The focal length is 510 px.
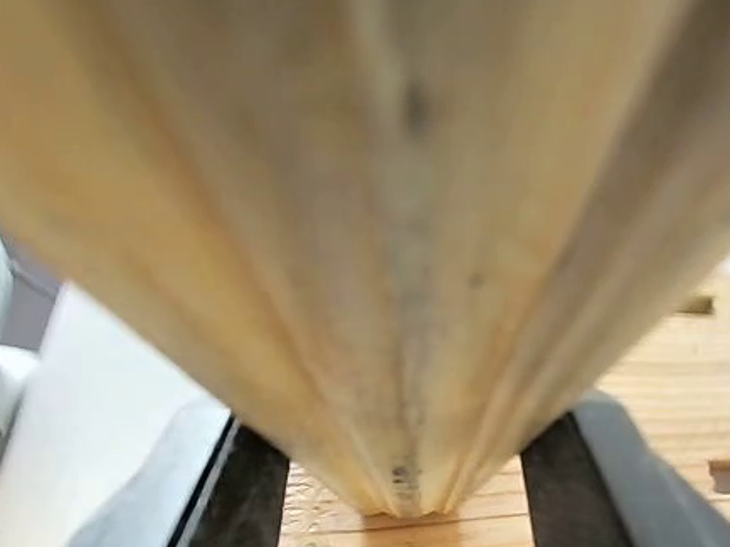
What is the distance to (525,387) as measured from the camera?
0.191 ft

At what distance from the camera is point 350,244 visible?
0.132 feet

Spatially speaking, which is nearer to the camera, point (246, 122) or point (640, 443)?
point (246, 122)

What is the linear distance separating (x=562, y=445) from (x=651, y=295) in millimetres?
30

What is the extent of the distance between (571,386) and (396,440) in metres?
0.024

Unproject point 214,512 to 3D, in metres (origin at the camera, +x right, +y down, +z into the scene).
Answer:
(-0.018, 0.029, 0.061)

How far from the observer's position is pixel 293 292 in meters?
0.046

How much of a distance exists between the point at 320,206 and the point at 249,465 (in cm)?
4.6

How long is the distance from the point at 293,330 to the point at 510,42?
0.031 metres

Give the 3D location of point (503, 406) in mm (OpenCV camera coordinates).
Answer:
(17, 17, 61)

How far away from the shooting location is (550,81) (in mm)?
31

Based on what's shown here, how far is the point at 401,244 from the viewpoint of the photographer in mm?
40

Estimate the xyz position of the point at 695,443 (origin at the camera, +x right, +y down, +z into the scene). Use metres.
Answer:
(0.118, 0.060, 0.166)

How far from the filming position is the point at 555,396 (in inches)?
2.48

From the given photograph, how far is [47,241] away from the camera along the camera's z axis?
0.043 metres

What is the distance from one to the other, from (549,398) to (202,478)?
4.5cm

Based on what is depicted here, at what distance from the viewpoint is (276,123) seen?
0.034m

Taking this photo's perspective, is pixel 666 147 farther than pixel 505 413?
No

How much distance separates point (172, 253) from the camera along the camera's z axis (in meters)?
0.044
